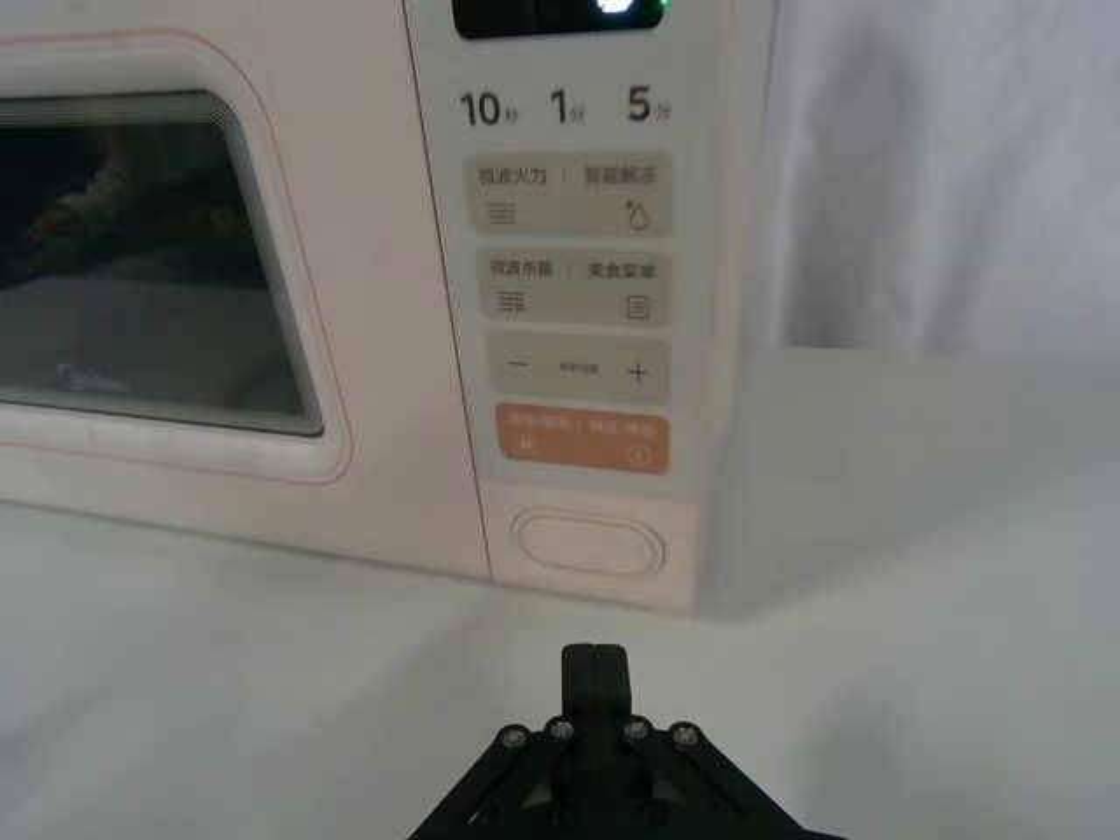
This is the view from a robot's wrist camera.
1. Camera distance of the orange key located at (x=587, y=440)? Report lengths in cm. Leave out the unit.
23.0
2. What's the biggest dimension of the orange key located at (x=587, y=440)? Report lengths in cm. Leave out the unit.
6.0
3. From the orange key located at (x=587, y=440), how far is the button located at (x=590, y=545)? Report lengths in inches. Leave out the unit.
1.8
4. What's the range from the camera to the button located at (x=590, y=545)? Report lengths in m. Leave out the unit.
0.255
